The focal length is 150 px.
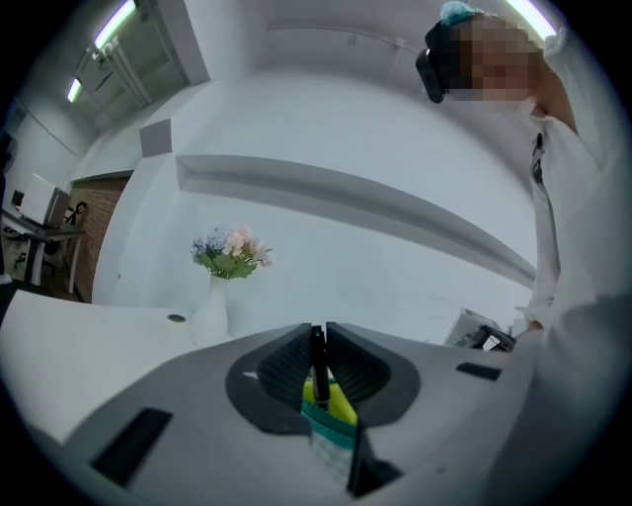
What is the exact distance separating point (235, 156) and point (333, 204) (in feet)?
1.77

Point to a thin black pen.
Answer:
(319, 361)

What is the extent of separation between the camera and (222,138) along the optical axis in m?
0.61

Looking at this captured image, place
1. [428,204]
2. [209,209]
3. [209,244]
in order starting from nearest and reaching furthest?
[209,244] < [428,204] < [209,209]

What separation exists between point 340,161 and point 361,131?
0.918 ft

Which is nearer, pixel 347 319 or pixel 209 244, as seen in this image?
pixel 209 244

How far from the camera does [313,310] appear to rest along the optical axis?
1.996 feet

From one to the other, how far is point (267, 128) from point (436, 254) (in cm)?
112.8

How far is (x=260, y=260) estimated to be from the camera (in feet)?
1.34

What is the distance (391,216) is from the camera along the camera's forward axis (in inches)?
28.21

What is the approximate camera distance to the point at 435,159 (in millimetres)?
646

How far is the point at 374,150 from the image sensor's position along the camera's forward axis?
0.62 meters

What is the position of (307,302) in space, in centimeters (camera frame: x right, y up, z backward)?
(-4.5, -21.5, -61.5)

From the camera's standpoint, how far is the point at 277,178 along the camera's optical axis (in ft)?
2.34

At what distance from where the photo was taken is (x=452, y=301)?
631 mm

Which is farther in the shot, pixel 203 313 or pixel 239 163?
pixel 239 163

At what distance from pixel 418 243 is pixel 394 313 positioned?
0.38 metres

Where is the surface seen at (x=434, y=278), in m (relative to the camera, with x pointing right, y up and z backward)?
(0.610, -0.134, -0.656)

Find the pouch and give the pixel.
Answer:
(334, 403)
